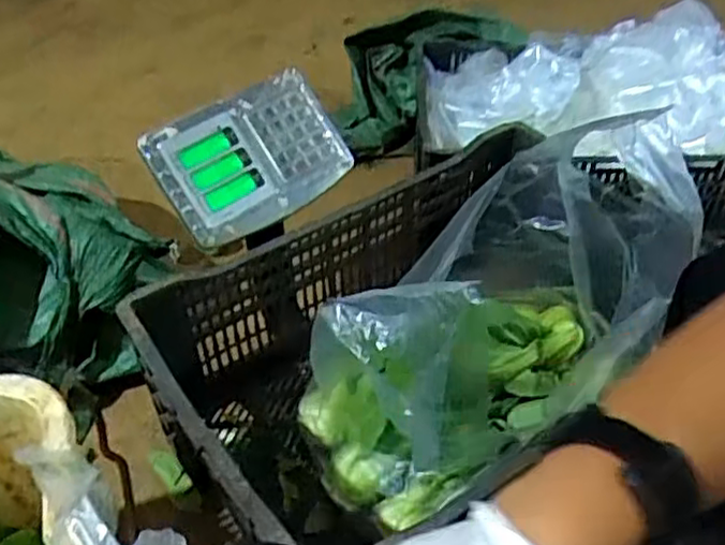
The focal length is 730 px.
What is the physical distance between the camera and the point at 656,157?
62.2 cm

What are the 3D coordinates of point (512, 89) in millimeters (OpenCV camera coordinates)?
(275, -336, 1337)

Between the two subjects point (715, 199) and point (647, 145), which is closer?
point (647, 145)

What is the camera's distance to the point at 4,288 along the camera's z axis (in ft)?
3.17

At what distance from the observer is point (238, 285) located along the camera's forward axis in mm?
852

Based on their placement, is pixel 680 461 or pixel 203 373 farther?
pixel 203 373

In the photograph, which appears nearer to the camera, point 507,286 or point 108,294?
point 507,286

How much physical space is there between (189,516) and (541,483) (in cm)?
72.8

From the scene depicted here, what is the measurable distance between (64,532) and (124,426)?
539 millimetres

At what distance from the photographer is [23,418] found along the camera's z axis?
653 mm

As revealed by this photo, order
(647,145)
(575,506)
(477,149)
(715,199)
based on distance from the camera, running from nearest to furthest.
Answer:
(575,506) < (647,145) < (477,149) < (715,199)

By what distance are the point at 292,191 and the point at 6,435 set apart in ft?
1.39

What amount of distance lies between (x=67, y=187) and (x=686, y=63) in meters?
1.09

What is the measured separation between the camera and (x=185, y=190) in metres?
0.85

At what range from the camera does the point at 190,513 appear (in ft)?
3.08

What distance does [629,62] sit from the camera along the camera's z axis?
1.37m

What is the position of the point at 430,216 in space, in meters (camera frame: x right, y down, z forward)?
(0.091, -0.075, 0.975)

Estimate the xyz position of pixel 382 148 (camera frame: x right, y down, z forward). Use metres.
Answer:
(0.040, -0.252, 1.480)

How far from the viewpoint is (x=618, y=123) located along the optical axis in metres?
0.63

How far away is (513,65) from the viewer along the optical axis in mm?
1367

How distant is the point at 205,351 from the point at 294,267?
146 mm

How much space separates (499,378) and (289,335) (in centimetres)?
27.9

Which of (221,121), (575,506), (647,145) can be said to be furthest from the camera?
(221,121)
